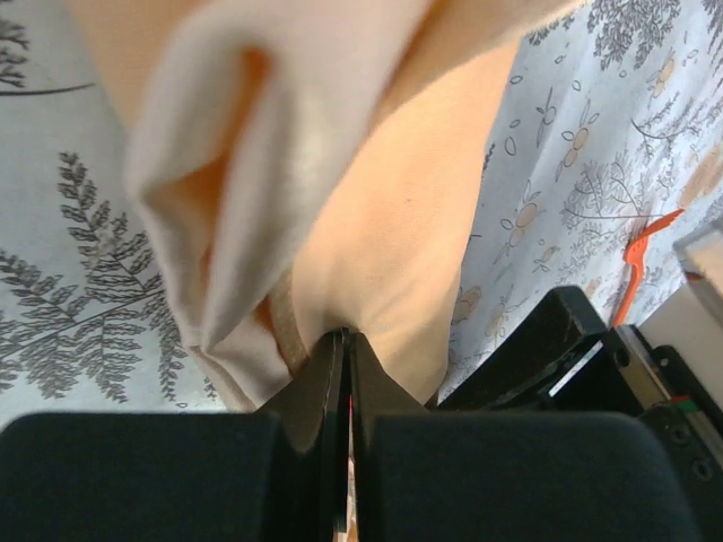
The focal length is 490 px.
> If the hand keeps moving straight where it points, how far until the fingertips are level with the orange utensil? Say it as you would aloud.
one hundred twenty-eight millimetres
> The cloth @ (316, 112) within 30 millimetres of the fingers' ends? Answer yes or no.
no
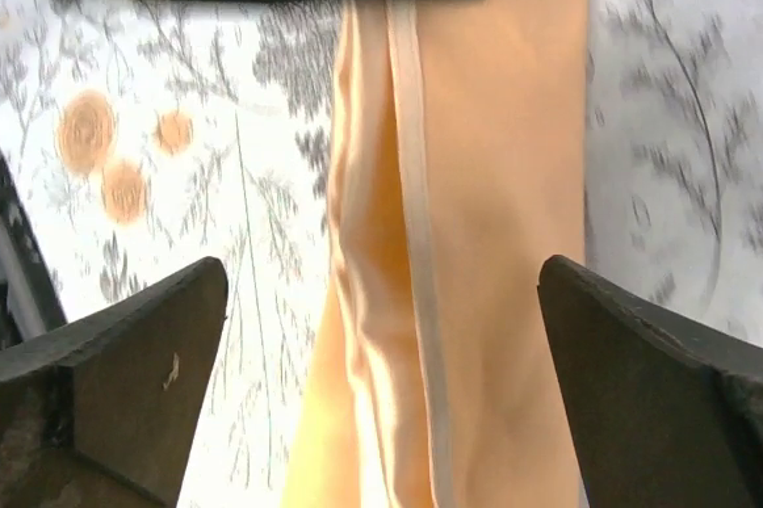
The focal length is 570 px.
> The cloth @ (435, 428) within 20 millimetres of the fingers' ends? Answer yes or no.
no
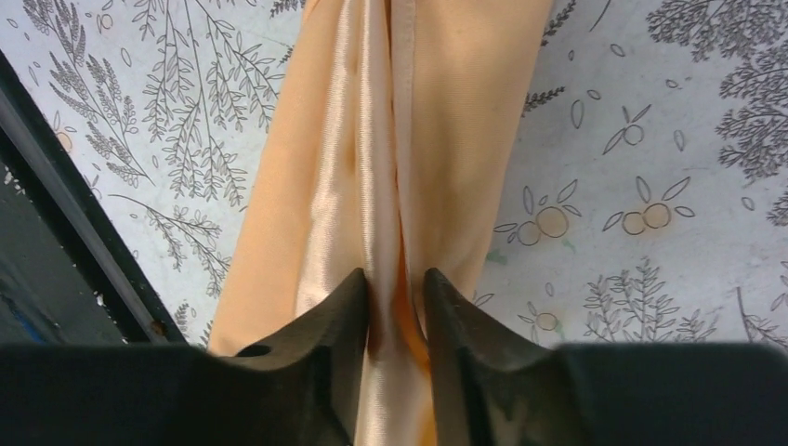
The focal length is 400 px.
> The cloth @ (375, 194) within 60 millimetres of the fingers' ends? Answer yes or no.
yes
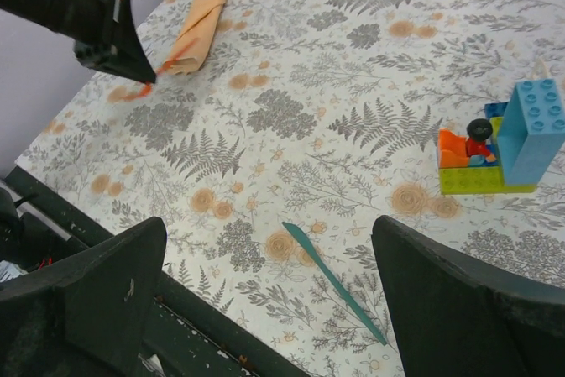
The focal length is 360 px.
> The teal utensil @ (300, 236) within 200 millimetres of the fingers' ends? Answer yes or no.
no
